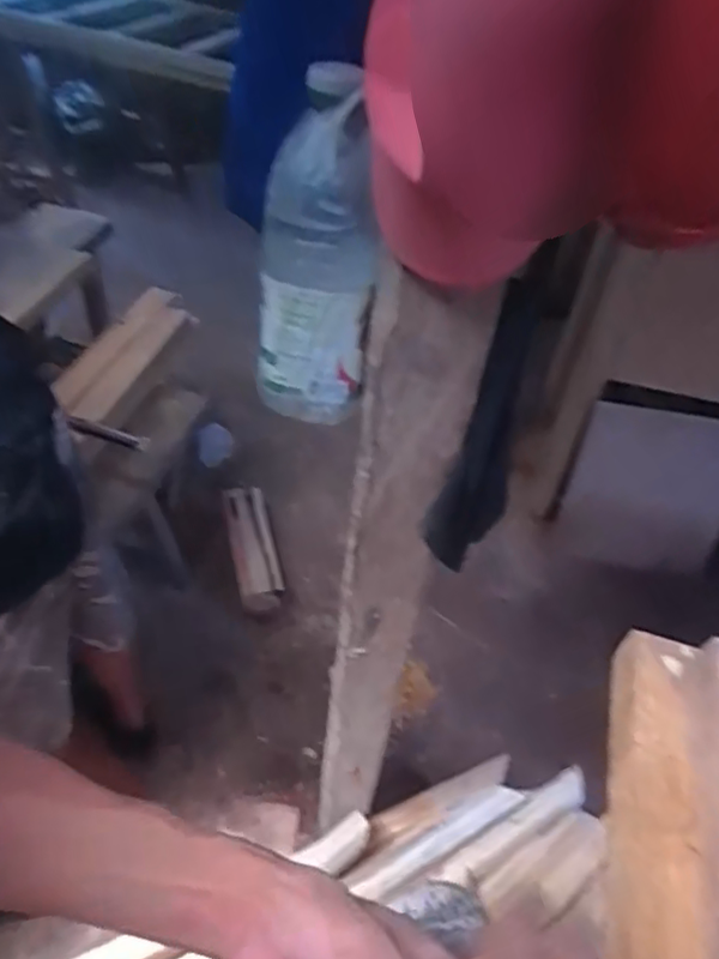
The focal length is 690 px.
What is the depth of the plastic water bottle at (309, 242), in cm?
53.6
